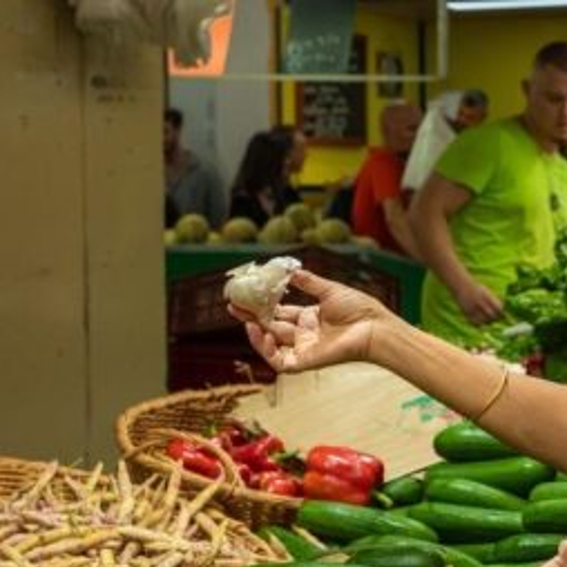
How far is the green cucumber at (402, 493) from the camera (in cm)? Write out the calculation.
Edges: (378, 495), (425, 486)
Actual size ~ 11.3 cm
Apparent size = sqrt((425 - 378)**2 + (495 - 486)**2) = 48 px
Focal length ~ 1700 px
Distance = focal length * actual size / apparent size = 1700 * 11.3 / 48 = 400.2 cm
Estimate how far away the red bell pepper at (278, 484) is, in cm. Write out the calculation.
Edges: (258, 479), (300, 487)
Actual size ~ 10.0 cm
Apparent size = sqrt((300 - 258)**2 + (487 - 479)**2) = 43 px
Distance = focal length * actual size / apparent size = 1700 * 10.0 / 43 = 395.3 cm
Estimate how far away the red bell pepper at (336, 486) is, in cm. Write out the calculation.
Edges: (300, 483), (372, 492)
Actual size ~ 16.8 cm
Apparent size = sqrt((372 - 300)**2 + (492 - 483)**2) = 73 px
Distance = focal length * actual size / apparent size = 1700 * 16.8 / 73 = 391.2 cm
